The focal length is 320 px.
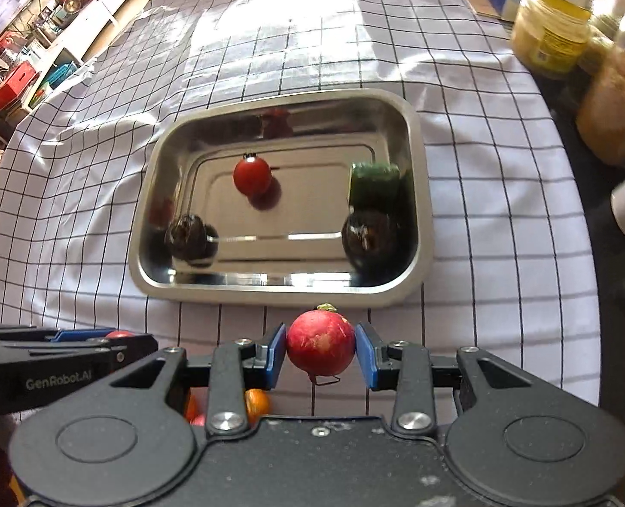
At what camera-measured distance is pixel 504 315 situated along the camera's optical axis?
0.704ft

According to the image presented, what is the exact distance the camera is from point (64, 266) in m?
0.32

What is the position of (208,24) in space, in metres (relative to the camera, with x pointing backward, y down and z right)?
(-0.391, -0.360, -0.168)

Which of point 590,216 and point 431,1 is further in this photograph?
point 431,1

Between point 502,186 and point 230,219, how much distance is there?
0.25 m

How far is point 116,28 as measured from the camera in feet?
6.72

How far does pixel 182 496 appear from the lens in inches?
1.43

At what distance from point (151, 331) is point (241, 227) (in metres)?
0.13

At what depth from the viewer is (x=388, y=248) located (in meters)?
0.23

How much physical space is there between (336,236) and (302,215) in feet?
0.11

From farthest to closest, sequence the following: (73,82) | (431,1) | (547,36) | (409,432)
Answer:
(73,82) > (431,1) > (547,36) > (409,432)

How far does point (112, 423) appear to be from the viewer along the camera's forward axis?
49 millimetres

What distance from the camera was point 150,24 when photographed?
0.46 metres

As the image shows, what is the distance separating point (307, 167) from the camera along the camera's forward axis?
28.2cm

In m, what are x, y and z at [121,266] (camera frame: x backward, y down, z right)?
(-0.301, 0.014, -0.205)

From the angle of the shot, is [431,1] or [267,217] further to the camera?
[431,1]

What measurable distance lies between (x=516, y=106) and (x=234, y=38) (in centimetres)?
35.4

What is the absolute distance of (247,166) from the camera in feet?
0.86

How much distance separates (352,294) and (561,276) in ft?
0.59

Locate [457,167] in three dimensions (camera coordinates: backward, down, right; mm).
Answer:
(-254, -76, 127)

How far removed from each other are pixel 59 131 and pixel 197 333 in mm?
466

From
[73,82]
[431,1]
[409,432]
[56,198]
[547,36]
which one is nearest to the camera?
[409,432]

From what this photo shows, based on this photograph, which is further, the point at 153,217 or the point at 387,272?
the point at 153,217
